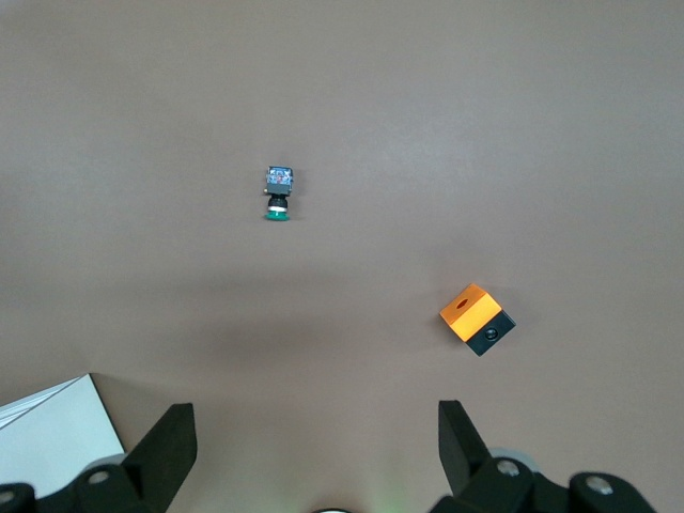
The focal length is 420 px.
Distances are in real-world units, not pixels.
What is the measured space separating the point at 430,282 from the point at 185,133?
44.4cm

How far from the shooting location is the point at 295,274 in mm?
657

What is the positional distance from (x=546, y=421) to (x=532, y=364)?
10.3 centimetres

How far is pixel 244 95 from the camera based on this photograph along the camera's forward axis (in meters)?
0.622

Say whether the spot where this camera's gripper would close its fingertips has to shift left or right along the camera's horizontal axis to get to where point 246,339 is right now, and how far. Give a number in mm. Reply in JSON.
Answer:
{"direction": "left", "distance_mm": 149}

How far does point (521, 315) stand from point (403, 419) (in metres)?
0.257

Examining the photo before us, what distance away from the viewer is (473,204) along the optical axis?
636 millimetres

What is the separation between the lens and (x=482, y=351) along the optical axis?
59.1cm

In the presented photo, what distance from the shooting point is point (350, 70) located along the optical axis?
2.011ft

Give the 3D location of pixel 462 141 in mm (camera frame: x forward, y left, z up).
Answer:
(623, -178, 176)

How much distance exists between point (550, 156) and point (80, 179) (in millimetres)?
728

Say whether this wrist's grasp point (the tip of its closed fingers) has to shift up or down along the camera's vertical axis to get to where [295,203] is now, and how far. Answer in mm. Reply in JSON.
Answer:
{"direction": "up", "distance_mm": 144}

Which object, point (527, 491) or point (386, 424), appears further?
point (386, 424)

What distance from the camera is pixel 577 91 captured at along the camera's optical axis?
0.609 meters

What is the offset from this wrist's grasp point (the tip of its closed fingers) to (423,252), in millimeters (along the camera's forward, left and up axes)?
(484, -135, 68)

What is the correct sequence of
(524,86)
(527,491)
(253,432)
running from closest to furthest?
(527,491), (524,86), (253,432)

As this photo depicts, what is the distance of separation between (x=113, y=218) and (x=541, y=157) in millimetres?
671

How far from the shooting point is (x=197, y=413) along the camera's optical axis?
0.693 meters

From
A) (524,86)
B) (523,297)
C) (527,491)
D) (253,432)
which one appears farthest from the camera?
(253,432)

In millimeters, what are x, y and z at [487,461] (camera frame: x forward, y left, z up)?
(112, -39, -56)

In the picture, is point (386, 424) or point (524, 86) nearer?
point (524, 86)

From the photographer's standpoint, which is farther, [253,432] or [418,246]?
[253,432]

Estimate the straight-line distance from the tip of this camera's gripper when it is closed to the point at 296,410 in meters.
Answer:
0.565

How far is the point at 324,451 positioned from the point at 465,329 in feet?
1.070

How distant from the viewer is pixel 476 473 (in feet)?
0.358

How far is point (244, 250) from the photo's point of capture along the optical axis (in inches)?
25.75

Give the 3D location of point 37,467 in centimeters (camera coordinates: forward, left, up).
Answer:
(52.3, 39.1, -26.7)
